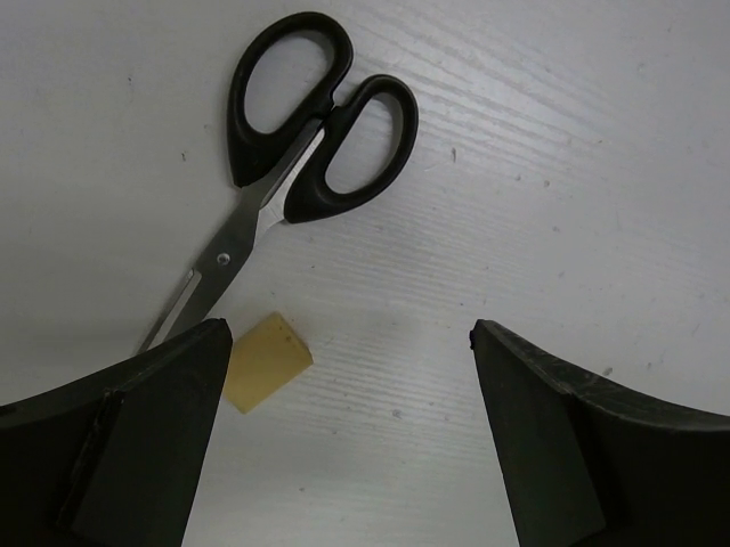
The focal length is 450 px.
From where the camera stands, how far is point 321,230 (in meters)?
0.167

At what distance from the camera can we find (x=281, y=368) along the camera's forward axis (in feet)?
0.539

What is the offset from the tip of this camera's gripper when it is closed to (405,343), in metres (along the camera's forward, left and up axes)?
(0.036, -0.021, -0.010)

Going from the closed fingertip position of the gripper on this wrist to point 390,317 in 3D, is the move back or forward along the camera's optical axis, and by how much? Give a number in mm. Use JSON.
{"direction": "forward", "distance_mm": 32}

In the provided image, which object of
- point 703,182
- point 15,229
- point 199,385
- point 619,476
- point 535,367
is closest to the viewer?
point 619,476

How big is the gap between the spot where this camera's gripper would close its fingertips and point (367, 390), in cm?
4.7

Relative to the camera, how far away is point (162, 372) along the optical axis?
0.102 m

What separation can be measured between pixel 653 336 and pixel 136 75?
9.63 inches

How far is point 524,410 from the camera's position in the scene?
103mm

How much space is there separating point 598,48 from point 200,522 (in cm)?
25.1

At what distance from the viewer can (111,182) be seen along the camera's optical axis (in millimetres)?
147

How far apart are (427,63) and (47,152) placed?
13.1 centimetres

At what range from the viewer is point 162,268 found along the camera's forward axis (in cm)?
15.6

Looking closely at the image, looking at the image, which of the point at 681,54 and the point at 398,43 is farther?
the point at 681,54

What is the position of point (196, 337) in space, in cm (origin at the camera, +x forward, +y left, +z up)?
(12.4, 4.8, -1.6)

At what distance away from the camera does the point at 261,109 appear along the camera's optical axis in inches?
5.95

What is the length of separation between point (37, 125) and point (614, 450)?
17.4 centimetres

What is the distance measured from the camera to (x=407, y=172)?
0.170 m

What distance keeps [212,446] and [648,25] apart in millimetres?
244

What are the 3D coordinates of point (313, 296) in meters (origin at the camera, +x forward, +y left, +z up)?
(0.172, 0.021, -0.006)

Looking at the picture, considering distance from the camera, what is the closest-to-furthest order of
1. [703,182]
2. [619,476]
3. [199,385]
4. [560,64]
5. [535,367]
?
[619,476], [535,367], [199,385], [560,64], [703,182]

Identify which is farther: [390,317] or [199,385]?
[390,317]

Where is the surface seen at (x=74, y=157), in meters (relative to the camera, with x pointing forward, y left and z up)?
(0.143, 0.095, 0.039)

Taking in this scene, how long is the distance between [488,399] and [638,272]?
120 millimetres

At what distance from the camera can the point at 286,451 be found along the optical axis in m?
0.183

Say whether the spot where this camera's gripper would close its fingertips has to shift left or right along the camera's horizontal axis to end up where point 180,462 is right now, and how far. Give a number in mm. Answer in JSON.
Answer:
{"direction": "left", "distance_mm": 41}

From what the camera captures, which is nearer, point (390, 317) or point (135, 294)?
point (135, 294)
